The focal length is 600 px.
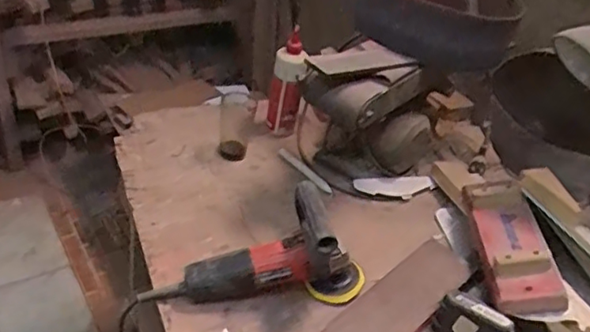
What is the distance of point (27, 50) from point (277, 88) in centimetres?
125.5

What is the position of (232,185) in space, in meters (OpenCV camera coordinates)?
(-0.120, 0.037, 1.152)

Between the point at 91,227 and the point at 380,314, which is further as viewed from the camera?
the point at 91,227

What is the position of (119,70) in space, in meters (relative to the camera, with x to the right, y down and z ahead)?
(-0.606, -0.330, 2.064)

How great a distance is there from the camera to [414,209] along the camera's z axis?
1.118 metres

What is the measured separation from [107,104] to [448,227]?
1334 mm

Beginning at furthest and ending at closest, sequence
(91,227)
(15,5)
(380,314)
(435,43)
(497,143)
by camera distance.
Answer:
1. (91,227)
2. (15,5)
3. (497,143)
4. (435,43)
5. (380,314)

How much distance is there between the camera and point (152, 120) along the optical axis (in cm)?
124.5

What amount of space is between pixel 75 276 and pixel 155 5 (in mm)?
917

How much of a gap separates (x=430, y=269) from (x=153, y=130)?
628 millimetres

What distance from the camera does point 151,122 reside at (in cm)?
123.7

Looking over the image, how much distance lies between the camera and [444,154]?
1.311 meters

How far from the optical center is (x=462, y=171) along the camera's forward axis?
1213 mm

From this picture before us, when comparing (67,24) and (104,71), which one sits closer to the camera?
(67,24)

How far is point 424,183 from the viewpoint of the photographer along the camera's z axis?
1185mm

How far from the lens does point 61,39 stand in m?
1.963

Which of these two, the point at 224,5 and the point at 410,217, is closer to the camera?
the point at 410,217

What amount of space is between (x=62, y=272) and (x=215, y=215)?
91.5 centimetres

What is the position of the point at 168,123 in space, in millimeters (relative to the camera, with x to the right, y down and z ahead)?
(-263, -88, 1245)

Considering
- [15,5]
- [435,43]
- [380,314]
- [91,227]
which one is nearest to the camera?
[380,314]

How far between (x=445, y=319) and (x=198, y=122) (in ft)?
2.107

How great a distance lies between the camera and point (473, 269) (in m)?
1.010

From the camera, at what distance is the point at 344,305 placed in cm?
91.2
